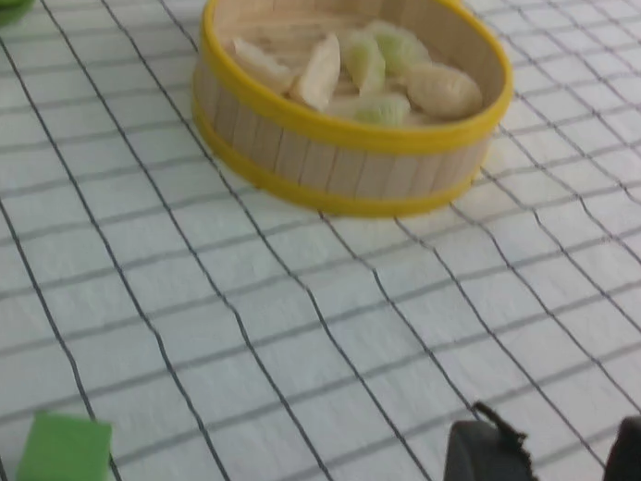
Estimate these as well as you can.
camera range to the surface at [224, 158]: 57.2 cm
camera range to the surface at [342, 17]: 68.2 cm
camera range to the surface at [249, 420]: 42.4 cm
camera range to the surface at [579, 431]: 47.7 cm
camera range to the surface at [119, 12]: 69.0 cm
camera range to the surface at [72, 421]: 35.6 cm
